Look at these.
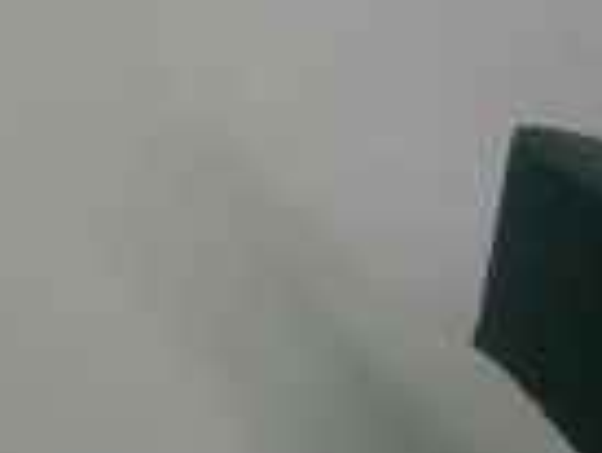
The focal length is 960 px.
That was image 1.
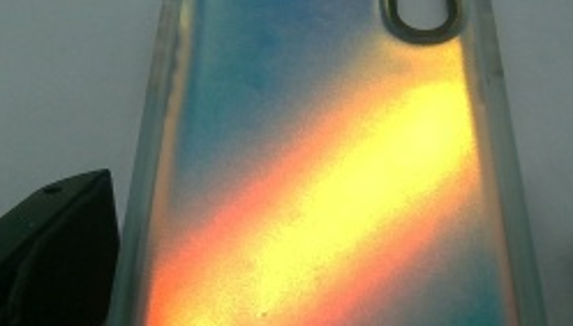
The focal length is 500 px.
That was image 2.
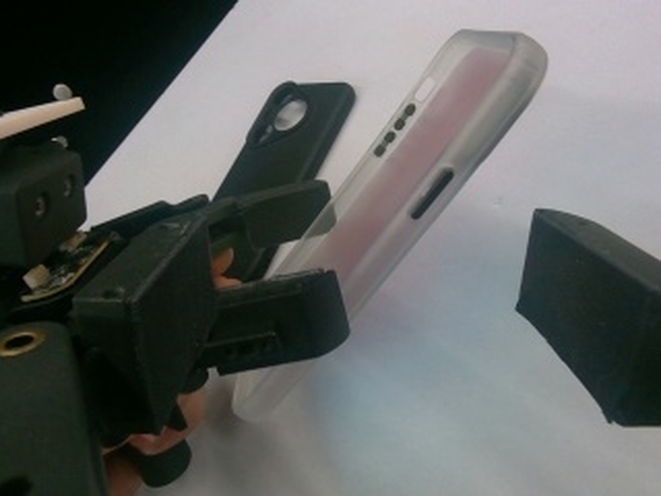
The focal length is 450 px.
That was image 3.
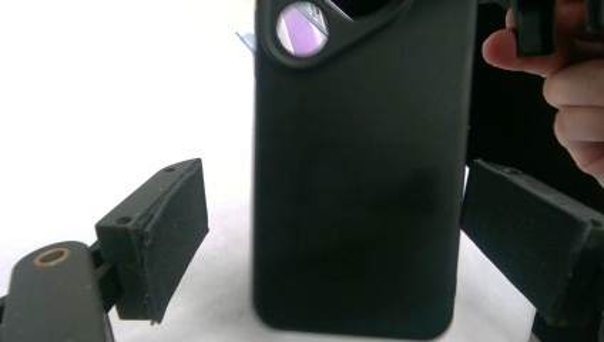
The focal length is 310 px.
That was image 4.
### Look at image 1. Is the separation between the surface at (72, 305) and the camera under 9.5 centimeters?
no

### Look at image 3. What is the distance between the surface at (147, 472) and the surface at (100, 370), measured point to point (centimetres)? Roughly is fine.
17 centimeters

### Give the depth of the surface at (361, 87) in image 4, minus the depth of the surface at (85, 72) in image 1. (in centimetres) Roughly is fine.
-8 centimeters

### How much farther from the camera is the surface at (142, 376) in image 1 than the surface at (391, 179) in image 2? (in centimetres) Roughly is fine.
5 centimeters

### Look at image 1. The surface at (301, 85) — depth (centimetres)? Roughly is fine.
18 centimeters

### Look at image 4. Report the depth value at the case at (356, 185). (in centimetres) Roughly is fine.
10 centimeters

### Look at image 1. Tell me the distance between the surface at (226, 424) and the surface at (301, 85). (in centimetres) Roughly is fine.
6 centimeters

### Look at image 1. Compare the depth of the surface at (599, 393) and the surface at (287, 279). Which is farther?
the surface at (287, 279)

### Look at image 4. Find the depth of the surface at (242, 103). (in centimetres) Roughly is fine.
27 centimeters

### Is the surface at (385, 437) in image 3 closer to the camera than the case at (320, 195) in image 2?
no

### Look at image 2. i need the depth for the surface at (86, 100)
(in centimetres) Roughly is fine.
12 centimeters

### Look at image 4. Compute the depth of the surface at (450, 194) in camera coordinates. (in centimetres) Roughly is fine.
9 centimeters

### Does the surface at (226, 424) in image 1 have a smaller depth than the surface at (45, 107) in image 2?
no

